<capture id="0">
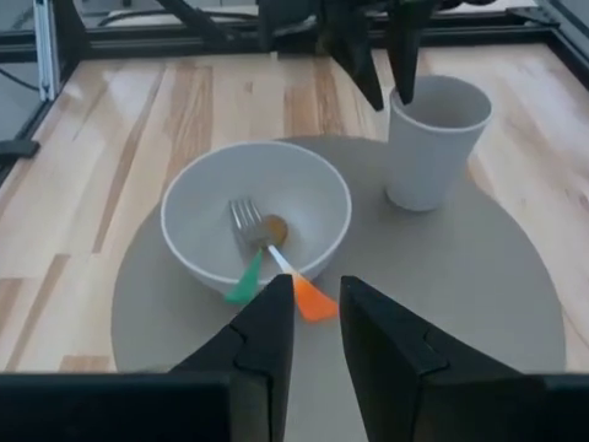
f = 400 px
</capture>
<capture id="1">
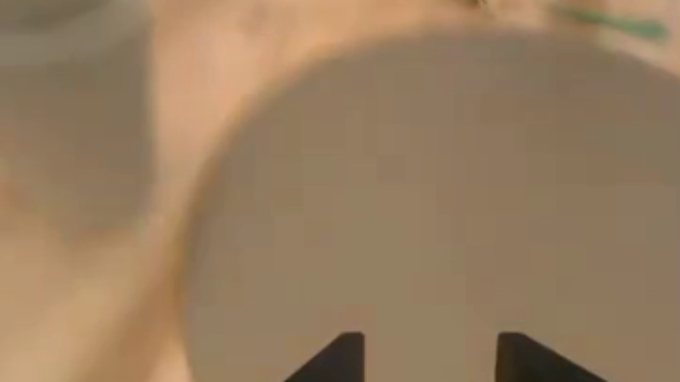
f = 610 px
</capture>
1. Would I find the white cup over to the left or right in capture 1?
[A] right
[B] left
B
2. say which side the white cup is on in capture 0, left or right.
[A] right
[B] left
A
